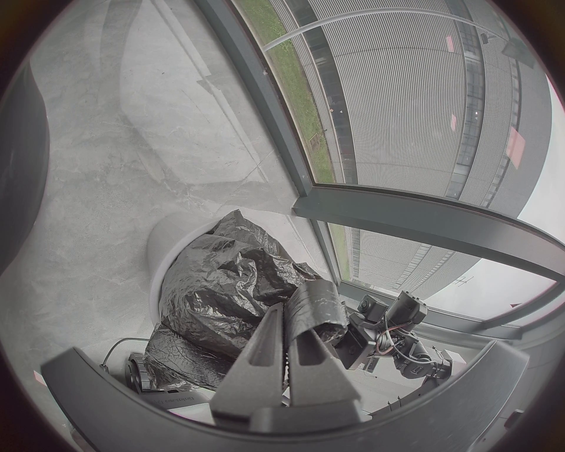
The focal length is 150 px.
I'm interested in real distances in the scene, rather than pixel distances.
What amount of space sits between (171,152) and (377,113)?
0.55 m

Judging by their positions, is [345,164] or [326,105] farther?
[345,164]

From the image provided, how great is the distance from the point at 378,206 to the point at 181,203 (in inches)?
25.06

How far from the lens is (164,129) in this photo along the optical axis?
0.25 m

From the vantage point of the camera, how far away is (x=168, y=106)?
0.787 feet

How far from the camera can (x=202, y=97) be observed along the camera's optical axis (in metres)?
0.29

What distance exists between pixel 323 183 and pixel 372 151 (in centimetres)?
28.4

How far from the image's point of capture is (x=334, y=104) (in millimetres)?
386

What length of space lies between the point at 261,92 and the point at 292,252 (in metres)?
0.70

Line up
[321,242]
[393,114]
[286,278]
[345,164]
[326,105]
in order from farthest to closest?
[321,242], [345,164], [326,105], [393,114], [286,278]

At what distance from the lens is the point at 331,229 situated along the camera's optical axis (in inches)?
39.00

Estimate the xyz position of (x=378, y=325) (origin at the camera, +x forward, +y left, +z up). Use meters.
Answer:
(0.191, -0.153, -0.156)

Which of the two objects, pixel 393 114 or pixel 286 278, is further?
pixel 393 114

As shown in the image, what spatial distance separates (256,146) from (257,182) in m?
0.12

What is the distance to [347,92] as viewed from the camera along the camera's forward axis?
32.9cm

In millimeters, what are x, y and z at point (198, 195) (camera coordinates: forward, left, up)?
(364, 218, 82)

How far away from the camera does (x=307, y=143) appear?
56.3 cm

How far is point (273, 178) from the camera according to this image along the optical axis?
1.856 feet

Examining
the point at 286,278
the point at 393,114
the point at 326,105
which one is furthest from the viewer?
the point at 326,105

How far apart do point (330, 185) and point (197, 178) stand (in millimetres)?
548

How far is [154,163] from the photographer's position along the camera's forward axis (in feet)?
0.85

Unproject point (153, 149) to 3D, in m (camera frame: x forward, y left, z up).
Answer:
(0.248, 0.282, 0.169)

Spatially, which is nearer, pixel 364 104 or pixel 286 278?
pixel 286 278
